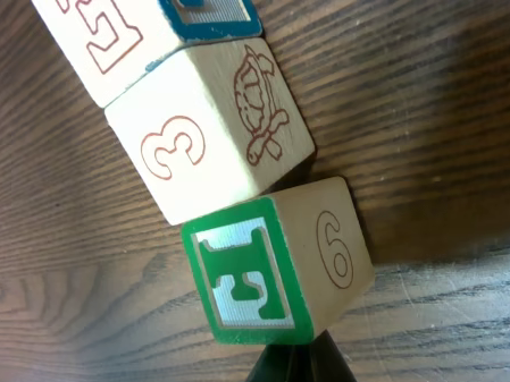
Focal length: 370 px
[request] Camera distance of the pale wooden letter cube at pixel column 207, row 124? In mm, please.
[reply] About 73 mm
[request] In the real world, how wide is the pale wooden letter cube at pixel column 207, row 124? In mm, please.
[reply] About 41 mm
[request] To grasp the pale block at pixel column 281, row 264, what opening width is needed? In mm, please.
[reply] About 44 mm
